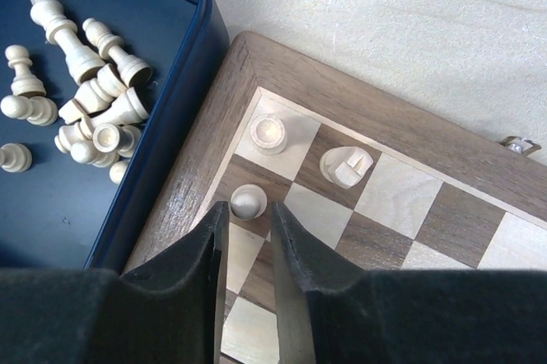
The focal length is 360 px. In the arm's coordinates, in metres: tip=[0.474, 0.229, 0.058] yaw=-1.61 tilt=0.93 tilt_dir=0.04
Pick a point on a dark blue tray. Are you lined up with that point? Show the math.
Dark blue tray: pixel (49, 216)
Where the gripper would land, going straight down: (249, 208)
Gap right in the image ~ -0.117 m
Gap up in the image ~ -0.009 m
Image right, in the arm's axes = (cos(yaw), sin(yaw)) = (cos(-1.61), sin(-1.61)) = (-0.039, -0.999)
Image up, in the arm's axes = (-sin(yaw), cos(yaw)) = (0.999, -0.039)
Move = gap right * image right + gap up * image up = -0.117 * (-0.039, -0.999) + (-0.009) * (0.999, -0.039) = (-0.004, 0.117) m
Goal = tip + move = (0.474, 0.229) + (-0.004, 0.117) = (0.470, 0.346) m
Distance to move = sqrt((-0.004)**2 + 0.117**2) = 0.117 m
Lined up (within 0.02 m)? 0.117 >= 0.02, so no
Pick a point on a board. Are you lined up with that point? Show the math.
Board: pixel (455, 205)
Where the gripper would land, going straight down: (249, 208)
Gap right in the image ~ 0.092 m
Gap up in the image ~ 0.001 m
Image right, in the arm's axes = (cos(yaw), sin(yaw)) = (cos(-1.61), sin(-1.61)) = (-0.039, -0.999)
Image up, in the arm's axes = (-sin(yaw), cos(yaw)) = (0.999, -0.039)
Move = gap right * image right + gap up * image up = 0.092 * (-0.039, -0.999) + 0.001 * (0.999, -0.039) = (-0.003, -0.092) m
Goal = tip + move = (0.474, 0.229) + (-0.003, -0.092) = (0.471, 0.137) m
Distance to move = sqrt((-0.003)**2 + (-0.092)**2) = 0.092 m
Lined up (within 0.02 m)? 0.092 >= 0.02, so no
